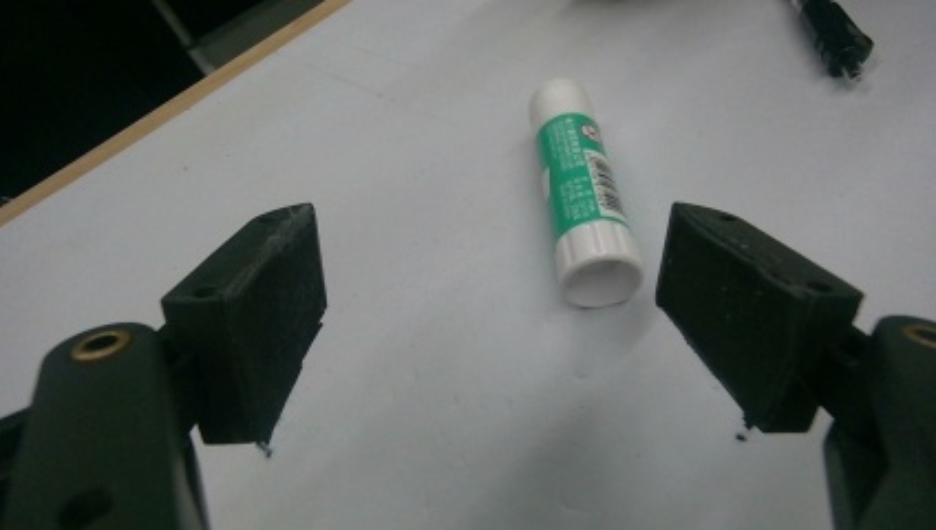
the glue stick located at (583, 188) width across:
1in.
